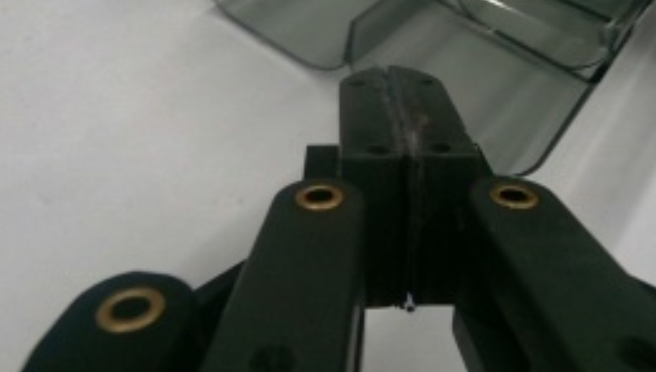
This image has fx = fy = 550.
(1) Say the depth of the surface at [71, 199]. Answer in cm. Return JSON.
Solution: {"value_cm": 13.4}
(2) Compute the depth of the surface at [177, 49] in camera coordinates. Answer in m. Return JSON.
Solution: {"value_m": 0.168}
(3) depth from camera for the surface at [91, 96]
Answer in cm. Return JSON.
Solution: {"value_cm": 15.3}
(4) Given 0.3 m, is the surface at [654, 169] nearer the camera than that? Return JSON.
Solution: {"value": true}
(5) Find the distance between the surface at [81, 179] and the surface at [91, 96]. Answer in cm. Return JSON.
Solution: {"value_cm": 2.8}
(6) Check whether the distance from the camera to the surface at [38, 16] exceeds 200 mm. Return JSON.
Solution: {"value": false}
